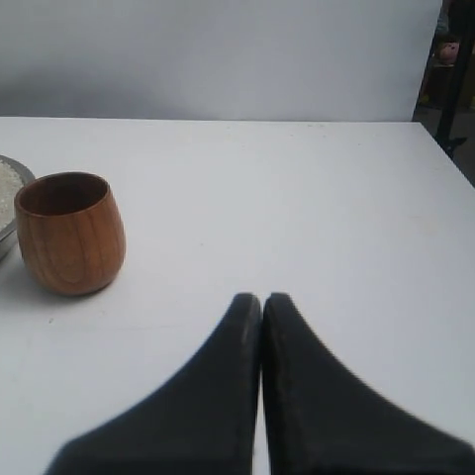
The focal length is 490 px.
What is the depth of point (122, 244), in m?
0.383
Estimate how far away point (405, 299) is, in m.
0.393
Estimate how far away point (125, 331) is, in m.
0.353
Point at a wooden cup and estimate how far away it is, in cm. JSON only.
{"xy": [71, 237], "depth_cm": 34.0}
